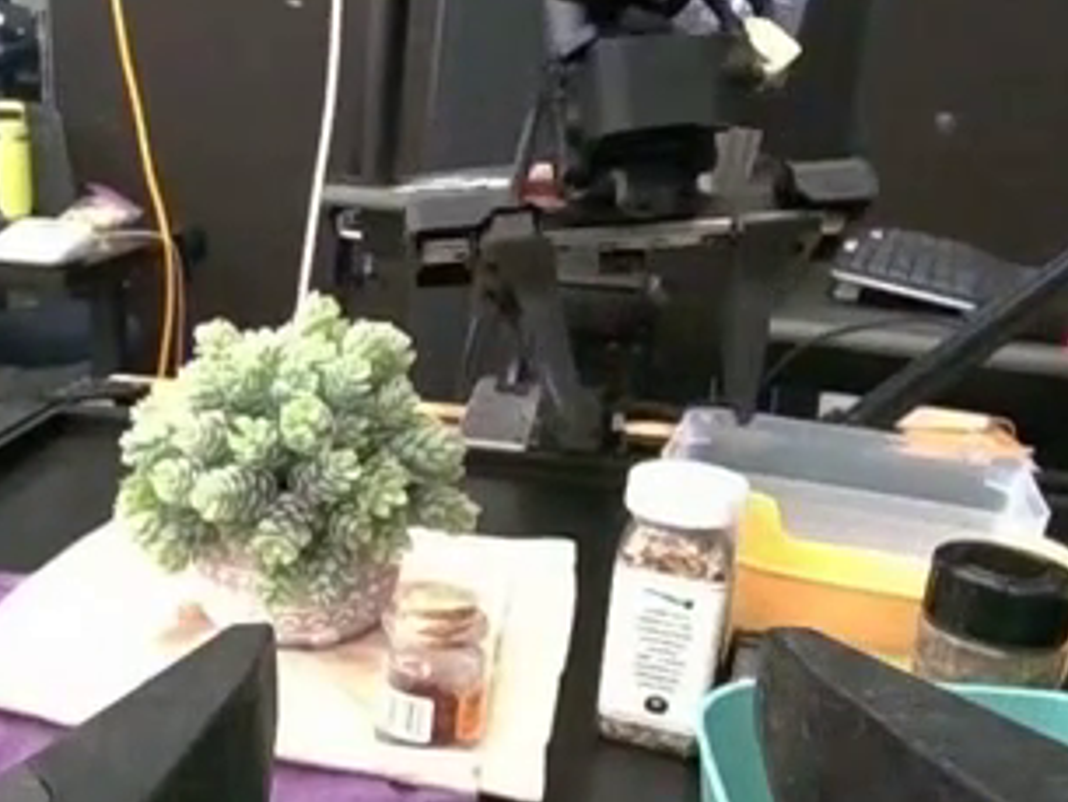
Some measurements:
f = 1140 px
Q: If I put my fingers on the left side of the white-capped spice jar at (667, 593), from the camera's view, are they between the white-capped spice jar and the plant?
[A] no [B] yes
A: B
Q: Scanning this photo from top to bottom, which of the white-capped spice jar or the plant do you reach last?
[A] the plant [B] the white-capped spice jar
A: B
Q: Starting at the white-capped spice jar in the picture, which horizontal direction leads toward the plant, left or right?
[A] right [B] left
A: B
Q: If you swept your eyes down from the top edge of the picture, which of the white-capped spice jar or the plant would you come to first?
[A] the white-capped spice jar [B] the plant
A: B
